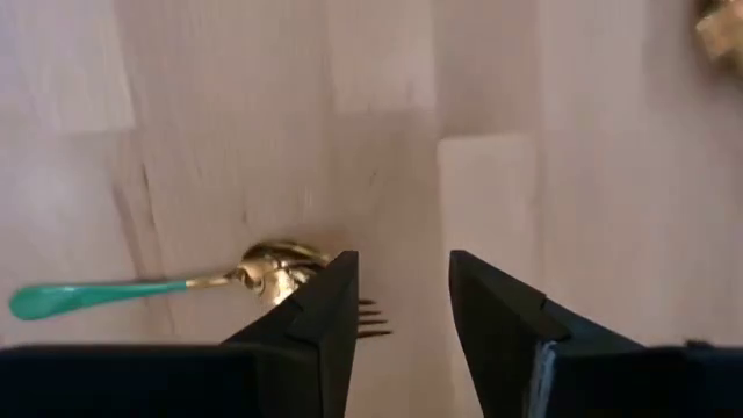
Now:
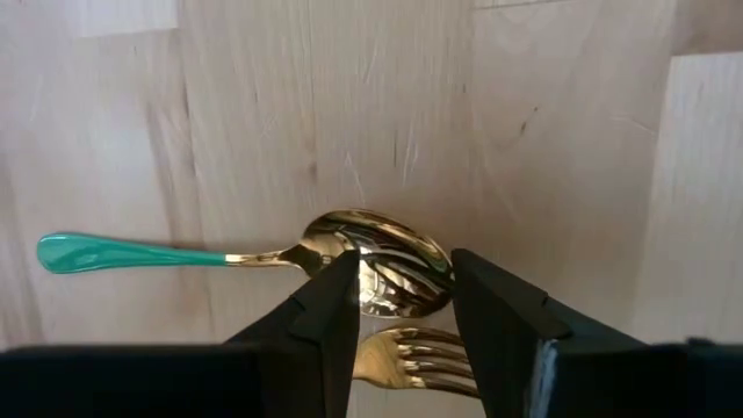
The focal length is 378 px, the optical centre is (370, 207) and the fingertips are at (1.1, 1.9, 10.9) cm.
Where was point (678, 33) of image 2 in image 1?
[439, 127]
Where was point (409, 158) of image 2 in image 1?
[306, 203]
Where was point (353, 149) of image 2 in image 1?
[270, 200]
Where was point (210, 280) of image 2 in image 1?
[171, 302]
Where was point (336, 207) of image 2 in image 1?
[262, 239]
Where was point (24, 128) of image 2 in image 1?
out of view
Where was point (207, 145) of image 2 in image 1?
[165, 206]
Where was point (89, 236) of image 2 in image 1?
[62, 285]
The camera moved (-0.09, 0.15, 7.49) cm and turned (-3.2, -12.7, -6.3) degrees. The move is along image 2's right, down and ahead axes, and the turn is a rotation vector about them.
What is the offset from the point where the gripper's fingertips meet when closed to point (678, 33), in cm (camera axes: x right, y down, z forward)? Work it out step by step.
In image 1: (439, 127)
Lens distortion: small
With the camera's turn undone = (439, 127) rotated by (3.2, 12.7, 6.3) degrees = (543, 112)
Disparity in x = 543 - 678 = -135 px
Pixels from centre = 543 - 370 = 173 px
Depth = (focal length * move right - pixels from centre * move ahead) / disparity = (378 * (-0.09) - 173 * 7.49) / (-135) = (-34.02 - 1295.77) / (-135) = -1329.79 / (-135) = 9.9 cm
Right of the camera = (x - centre x) * depth / focal length = (678 - 370) * 9.9 / 378 = 8.1 cm
Down from the camera = (y - centre y) * depth / focal length = (33 - 207) * 9.9 / 378 = -4.6 cm
Offset = (right, down, depth) - fingertips = (8.1, -4.6, 9.9) - (1.1, 1.9, 10.9) = (7.0, -6.5, -1.0) cm
Between the fingers? no
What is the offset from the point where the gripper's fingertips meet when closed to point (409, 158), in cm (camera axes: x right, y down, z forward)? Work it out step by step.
In image 1: (306, 203)
Lens distortion: small
With the camera's turn undone = (306, 203) rotated by (3.2, 12.7, 6.3) degrees = (392, 180)
Disparity in y = 180 - 158 = 22 px
Pixels from centre = 180 - 207 = -27 px
Depth = (focal length * move down - pixels from centre * move ahead) / disparity = (378 * 0.15 - (-27) * 7.49) / 22 = (56.7 - (-202.23)) / 22 = 258.93 / 22 = 11.8 cm
Right of the camera = (x - centre x) * depth / focal length = (409 - 370) * 11.8 / 378 = 1.2 cm
Down from the camera = (y - centre y) * depth / focal length = (158 - 207) * 11.8 / 378 = -1.5 cm
Offset = (right, down, depth) - fingertips = (1.2, -1.5, 11.8) - (1.1, 1.9, 10.9) = (0.1, -3.4, 0.9) cm
Between the fingers? no
